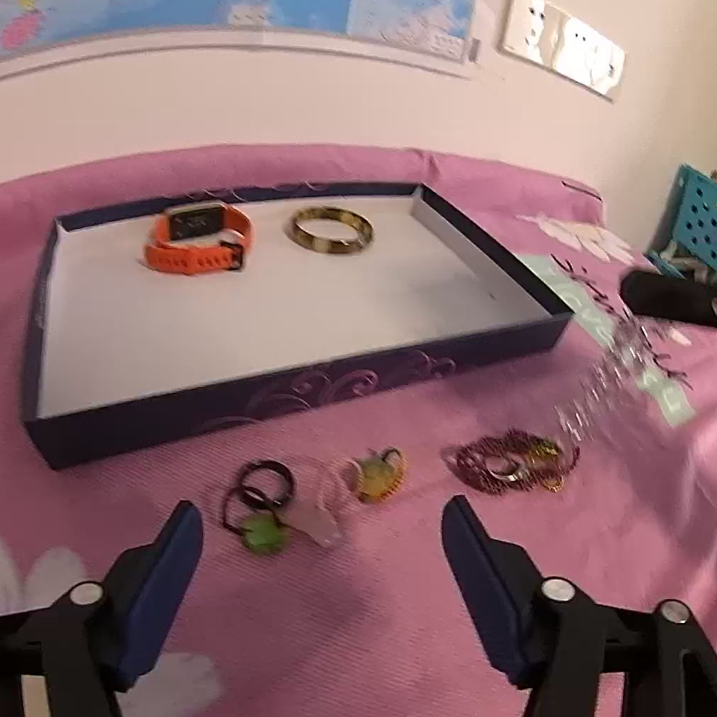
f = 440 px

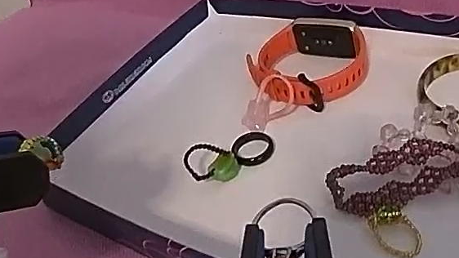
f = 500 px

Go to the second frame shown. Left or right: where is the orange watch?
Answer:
Right
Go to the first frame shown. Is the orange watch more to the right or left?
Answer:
Left
